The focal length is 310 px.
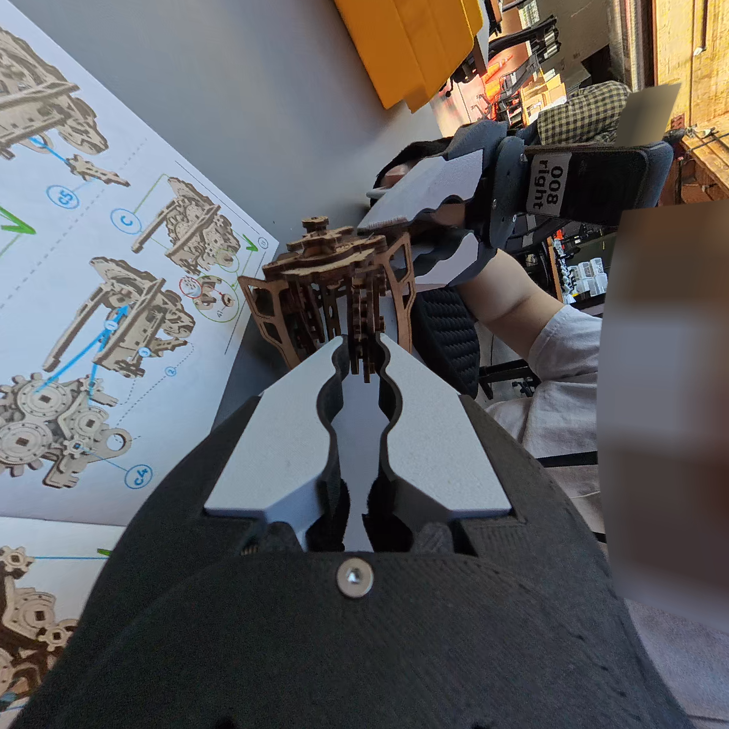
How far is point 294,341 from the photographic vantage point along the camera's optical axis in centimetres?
15.6

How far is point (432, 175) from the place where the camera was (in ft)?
0.549

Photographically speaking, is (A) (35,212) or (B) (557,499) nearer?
(B) (557,499)

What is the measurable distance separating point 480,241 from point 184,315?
204mm

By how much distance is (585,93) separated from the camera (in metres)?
1.799

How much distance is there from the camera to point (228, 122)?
17.1 cm

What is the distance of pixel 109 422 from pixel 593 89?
2661 mm

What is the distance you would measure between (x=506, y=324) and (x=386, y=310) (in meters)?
0.263

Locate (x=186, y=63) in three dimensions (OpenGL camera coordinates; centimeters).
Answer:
(-9.1, 15.4, -15.6)

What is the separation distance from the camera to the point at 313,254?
5.81 inches

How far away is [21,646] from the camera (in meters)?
0.079

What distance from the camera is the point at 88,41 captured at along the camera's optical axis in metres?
0.123

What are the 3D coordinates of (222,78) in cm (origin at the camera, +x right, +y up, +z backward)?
(-8.0, 16.2, -17.3)

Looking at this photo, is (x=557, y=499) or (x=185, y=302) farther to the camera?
(x=185, y=302)

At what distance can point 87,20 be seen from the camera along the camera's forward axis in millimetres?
123

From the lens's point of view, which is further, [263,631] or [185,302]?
[185,302]

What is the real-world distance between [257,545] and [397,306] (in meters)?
0.120
